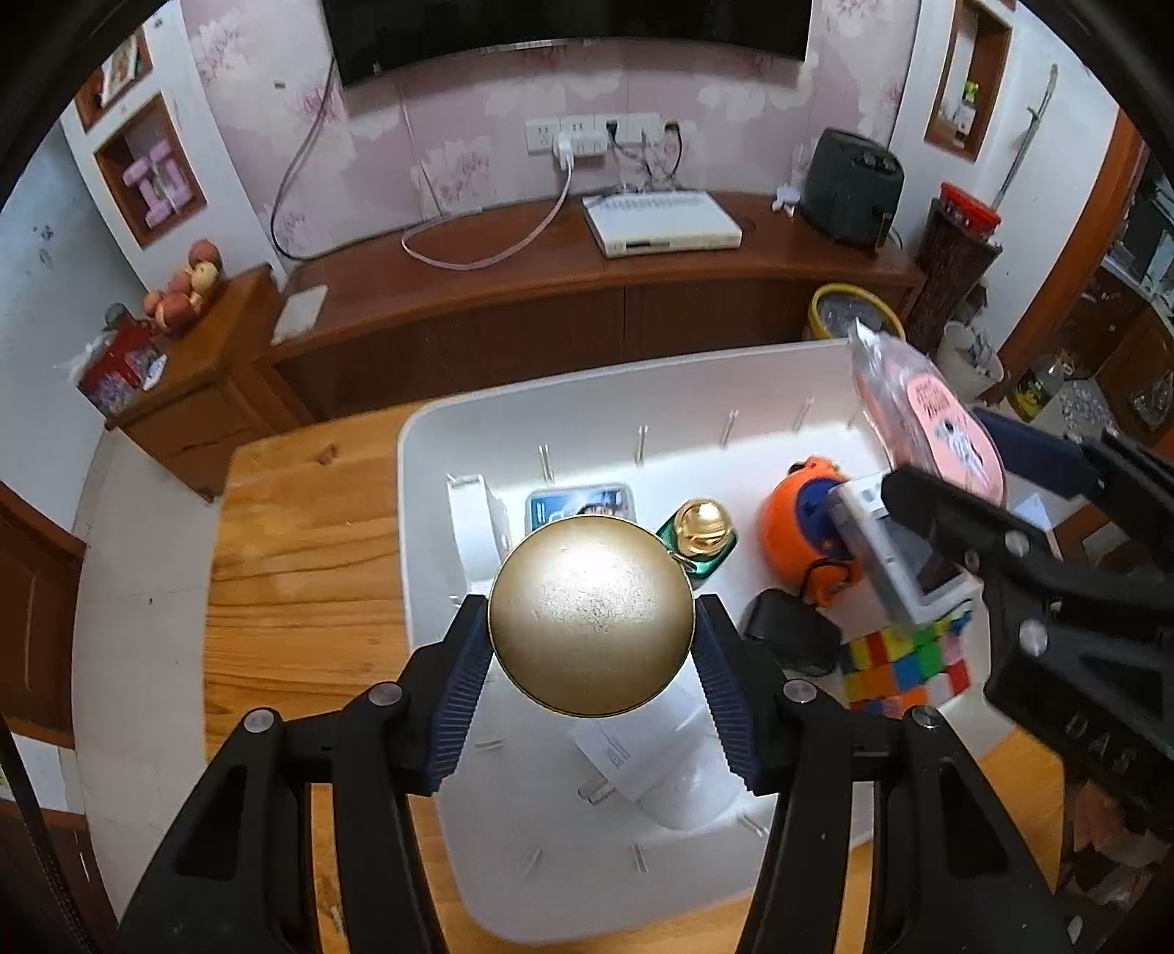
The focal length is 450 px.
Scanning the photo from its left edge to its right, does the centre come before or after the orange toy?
Before.
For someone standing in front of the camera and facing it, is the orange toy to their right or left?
Left.
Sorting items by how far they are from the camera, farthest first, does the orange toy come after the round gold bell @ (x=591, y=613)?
No.
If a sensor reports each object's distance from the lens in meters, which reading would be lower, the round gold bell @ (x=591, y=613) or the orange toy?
The round gold bell.
